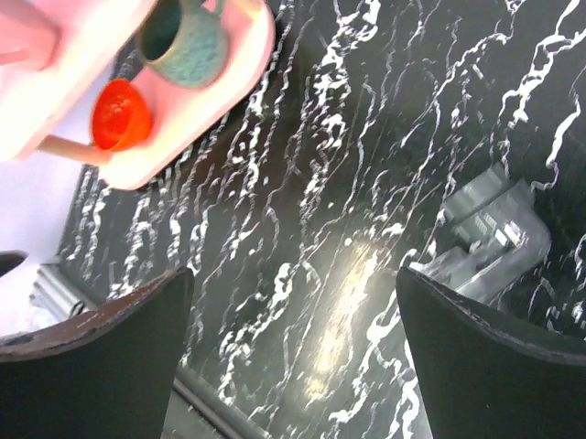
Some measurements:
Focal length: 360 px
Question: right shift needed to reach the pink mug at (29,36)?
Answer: No

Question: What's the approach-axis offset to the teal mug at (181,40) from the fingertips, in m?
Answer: Approx. 0.360 metres.

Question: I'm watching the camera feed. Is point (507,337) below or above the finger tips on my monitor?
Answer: Point (507,337) appears below the finger tips in the photo.

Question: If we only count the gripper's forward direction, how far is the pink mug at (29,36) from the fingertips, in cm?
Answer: It's 31.1 centimetres.

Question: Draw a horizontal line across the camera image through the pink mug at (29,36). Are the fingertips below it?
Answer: Yes.

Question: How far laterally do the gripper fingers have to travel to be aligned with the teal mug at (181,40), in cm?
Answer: Around 13.4 centimetres left.

